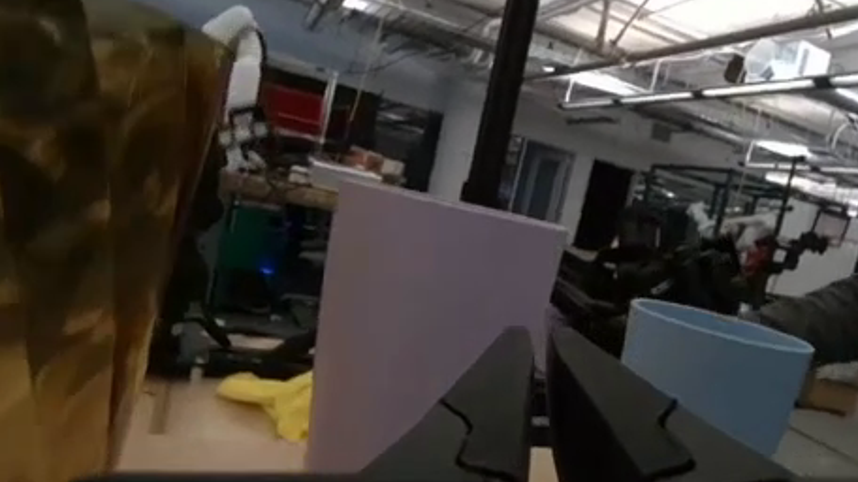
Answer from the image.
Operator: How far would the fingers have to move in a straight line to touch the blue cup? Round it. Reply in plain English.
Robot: Straight-line range from the fingertips to the blue cup: 0.16 m.
